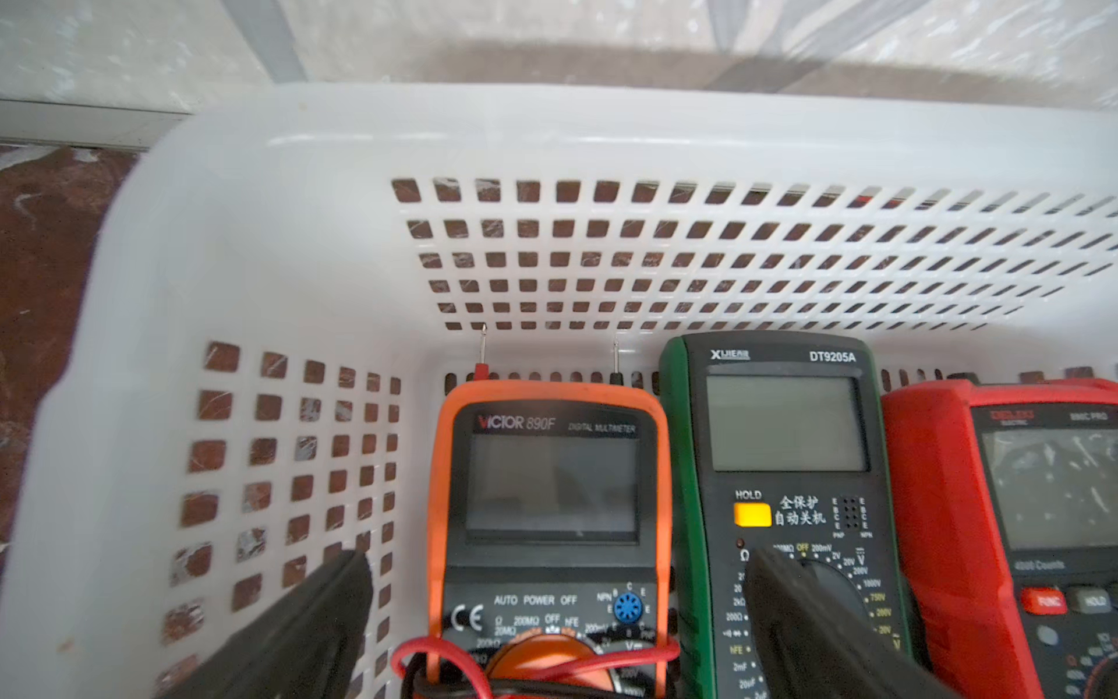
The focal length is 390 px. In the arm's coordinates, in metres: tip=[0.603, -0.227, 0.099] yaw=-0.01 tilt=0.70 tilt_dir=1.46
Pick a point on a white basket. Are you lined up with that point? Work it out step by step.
White basket: pixel (265, 249)
Going straight down, the gripper lands at: (548, 541)
Error right in the image ≈ -0.070 m
Error up in the image ≈ 0.070 m
Image right, in the arm's axes = (cos(yaw), sin(yaw)) = (cos(-0.01), sin(-0.01)) = (1.000, -0.010)
Image up, in the arm's axes = (-sin(yaw), cos(yaw)) = (0.010, 1.000)
Move = error right × image right + error up × image up = -0.070 × (1.000, -0.010) + 0.070 × (0.010, 1.000) = (-0.069, 0.071) m
New position = tip + move = (0.603, -0.227) + (-0.069, 0.071) = (0.534, -0.156) m
Length of the move = √((-0.069)² + 0.071²) = 0.099 m
Lined up (within 0.02 m)? 0.099 ≥ 0.02, so no
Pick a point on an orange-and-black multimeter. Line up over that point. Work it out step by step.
Orange-and-black multimeter: pixel (549, 505)
Going straight down, the gripper lands at: (548, 541)
Error right in the image ≈ 0.000 m
Error up in the image ≈ 0.010 m
Image right, in the arm's axes = (cos(yaw), sin(yaw)) = (cos(-0.01), sin(-0.01)) = (1.000, -0.010)
Image up, in the arm's axes = (-sin(yaw), cos(yaw)) = (0.010, 1.000)
Move = error right × image right + error up × image up = 0.000 × (1.000, -0.010) + 0.010 × (0.010, 1.000) = (0.000, 0.010) m
New position = tip + move = (0.603, -0.227) + (0.000, 0.010) = (0.603, -0.217) m
Length of the move = √(0.000² + 0.010²) = 0.010 m
Lined up before moving (within 0.02 m)? 0.010 < 0.02, so yes
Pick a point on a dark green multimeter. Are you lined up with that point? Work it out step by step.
Dark green multimeter: pixel (770, 399)
Going straight down, the gripper lands at: (548, 541)
Error right in the image ≈ 0.091 m
Error up in the image ≈ 0.044 m
Image right, in the arm's axes = (cos(yaw), sin(yaw)) = (cos(-0.01), sin(-0.01)) = (1.000, -0.010)
Image up, in the arm's axes = (-sin(yaw), cos(yaw)) = (0.010, 1.000)
Move = error right × image right + error up × image up = 0.091 × (1.000, -0.010) + 0.044 × (0.010, 1.000) = (0.091, 0.043) m
New position = tip + move = (0.603, -0.227) + (0.091, 0.043) = (0.694, -0.184) m
Length of the move = √(0.091² + 0.043²) = 0.101 m
Lined up (within 0.02 m)? 0.101 ≥ 0.02, so no
